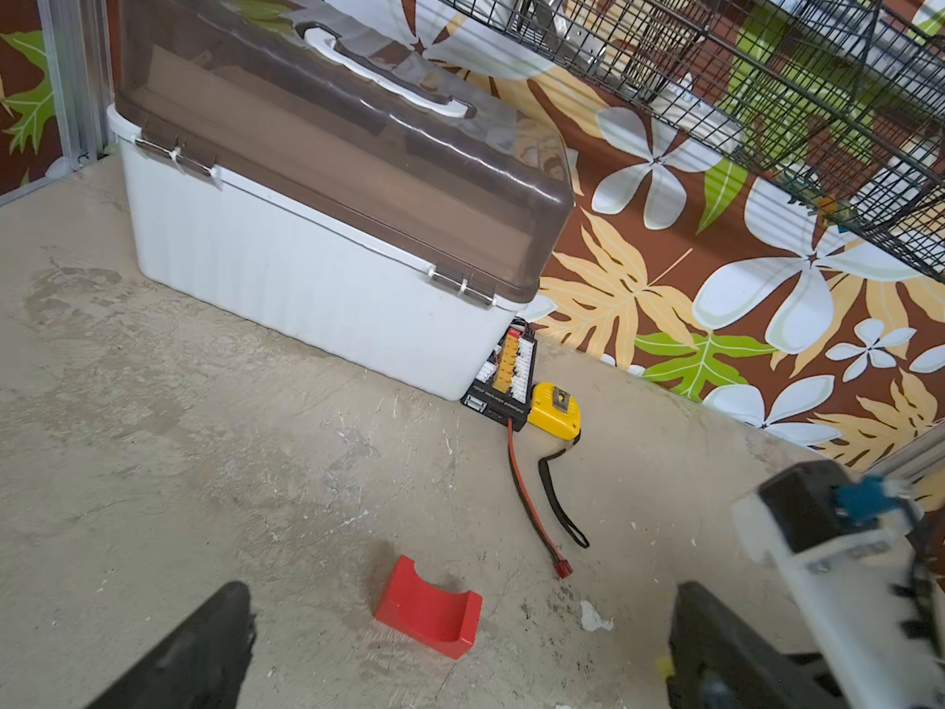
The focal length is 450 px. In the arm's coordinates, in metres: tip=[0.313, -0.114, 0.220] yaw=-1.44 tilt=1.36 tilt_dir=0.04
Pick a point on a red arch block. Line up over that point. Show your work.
Red arch block: pixel (436, 617)
Spot straight below the gripper: below the picture
Error right in the picture ≈ 0.069 m
Error up in the picture ≈ 0.081 m
Picture right, in the arm's axes = (cos(yaw), sin(yaw)) = (cos(-1.44), sin(-1.44)) = (0.130, -0.991)
Picture up, in the arm's axes = (-sin(yaw), cos(yaw)) = (0.991, 0.130)
Move = error right * picture right + error up * picture up = 0.069 * (0.130, -0.991) + 0.081 * (0.991, 0.130) = (0.089, -0.058) m
New position = tip + move = (0.313, -0.114) + (0.089, -0.058) = (0.402, -0.172) m
Distance to move = sqrt(0.089^2 + (-0.058)^2) = 0.106 m
Lined up already (within 0.02 m)? 0.106 >= 0.02, so no
